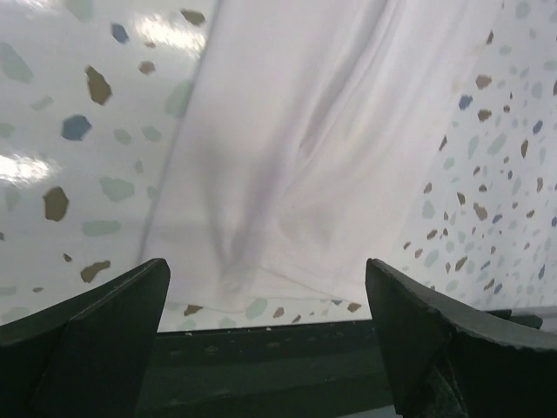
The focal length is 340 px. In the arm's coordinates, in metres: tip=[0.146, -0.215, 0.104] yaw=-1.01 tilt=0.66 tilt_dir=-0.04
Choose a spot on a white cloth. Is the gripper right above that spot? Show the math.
White cloth: pixel (324, 100)
Where the gripper would land: (213, 206)
Error right in the image ≈ 0.084 m
Error up in the image ≈ 0.070 m
Image right, in the arm's axes = (cos(yaw), sin(yaw)) = (cos(-1.01), sin(-1.01)) = (0.532, -0.847)
Image up, in the arm's axes = (-sin(yaw), cos(yaw)) = (0.847, 0.532)
Move = error right × image right + error up × image up = 0.084 × (0.532, -0.847) + 0.070 × (0.847, 0.532) = (0.104, -0.034) m
Goal = tip + move = (0.146, -0.215) + (0.104, -0.034) = (0.250, -0.249) m
Distance to move = √(0.104² + (-0.034)²) = 0.109 m
Lined up (within 0.02 m)? 0.109 ≥ 0.02, so no
